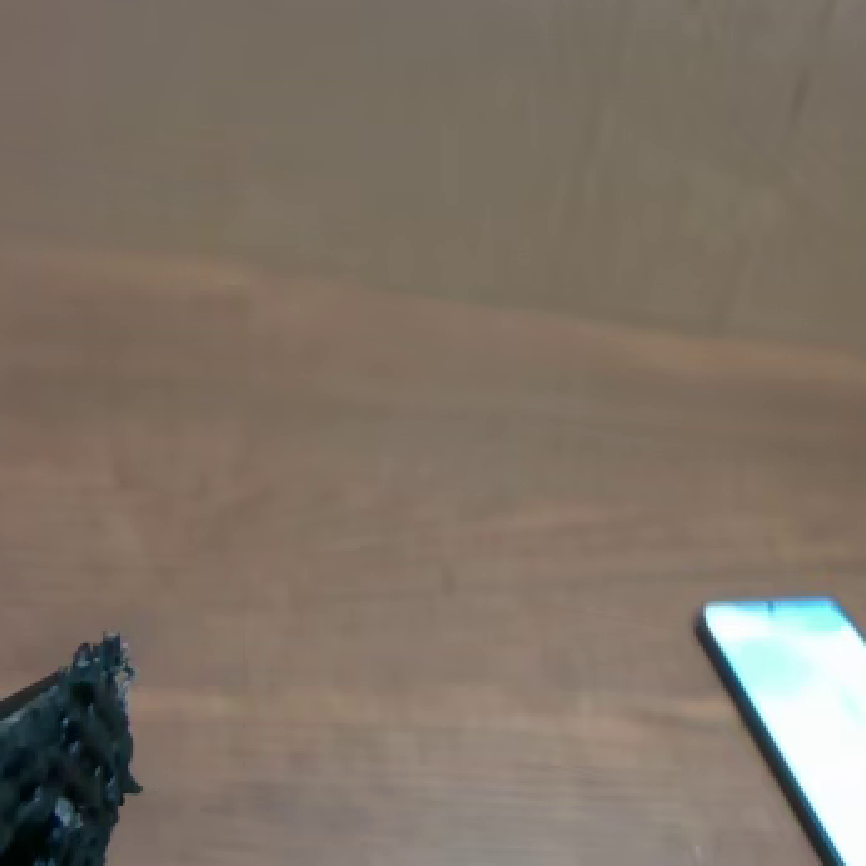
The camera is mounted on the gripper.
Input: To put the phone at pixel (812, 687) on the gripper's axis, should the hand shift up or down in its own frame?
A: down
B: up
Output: A
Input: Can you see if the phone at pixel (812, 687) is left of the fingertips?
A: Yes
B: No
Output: B
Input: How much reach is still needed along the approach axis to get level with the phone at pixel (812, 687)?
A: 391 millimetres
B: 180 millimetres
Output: B
